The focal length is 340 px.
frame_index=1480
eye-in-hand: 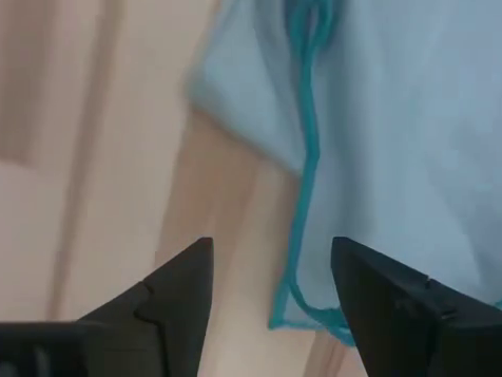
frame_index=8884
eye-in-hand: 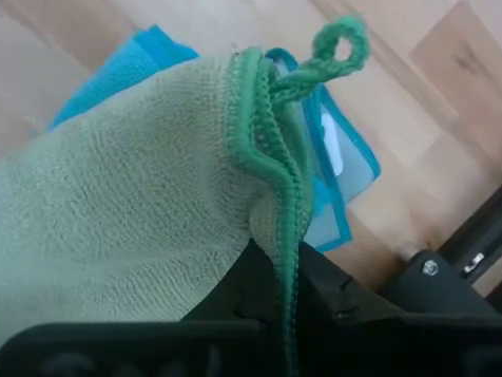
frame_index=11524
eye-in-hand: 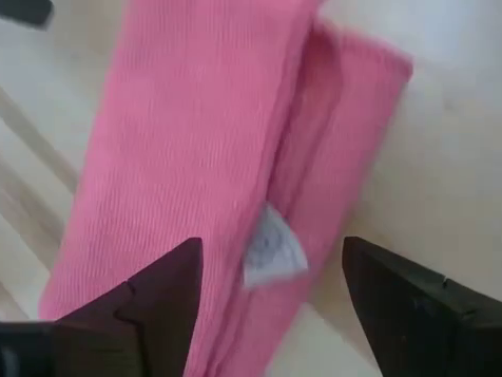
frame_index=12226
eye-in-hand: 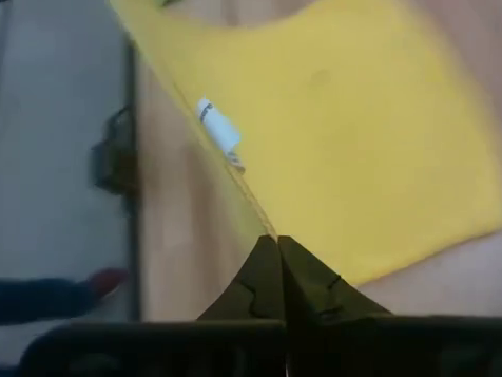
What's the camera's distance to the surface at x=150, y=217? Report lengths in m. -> 0.361 m.
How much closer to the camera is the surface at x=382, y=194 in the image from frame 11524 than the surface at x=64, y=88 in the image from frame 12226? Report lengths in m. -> 1.643 m.
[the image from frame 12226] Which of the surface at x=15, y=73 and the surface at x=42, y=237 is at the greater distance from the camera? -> The surface at x=15, y=73.
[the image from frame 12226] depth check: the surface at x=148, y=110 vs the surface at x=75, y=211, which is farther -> The surface at x=75, y=211.
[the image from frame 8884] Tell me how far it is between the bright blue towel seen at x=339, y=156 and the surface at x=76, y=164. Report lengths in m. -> 0.139 m.
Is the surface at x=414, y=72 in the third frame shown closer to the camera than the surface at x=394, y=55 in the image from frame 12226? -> Yes.
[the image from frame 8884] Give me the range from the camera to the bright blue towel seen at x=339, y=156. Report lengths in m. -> 0.200 m.
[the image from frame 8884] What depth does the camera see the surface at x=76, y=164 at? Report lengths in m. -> 0.124 m.
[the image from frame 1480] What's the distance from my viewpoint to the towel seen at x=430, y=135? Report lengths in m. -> 0.166 m.
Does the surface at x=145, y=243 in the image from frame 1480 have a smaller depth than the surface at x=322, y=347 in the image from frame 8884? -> No.
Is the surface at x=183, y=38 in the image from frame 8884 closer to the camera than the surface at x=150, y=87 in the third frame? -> No.
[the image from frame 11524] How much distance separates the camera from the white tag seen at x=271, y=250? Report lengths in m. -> 0.116 m.
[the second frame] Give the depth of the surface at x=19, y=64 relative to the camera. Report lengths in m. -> 0.173 m.
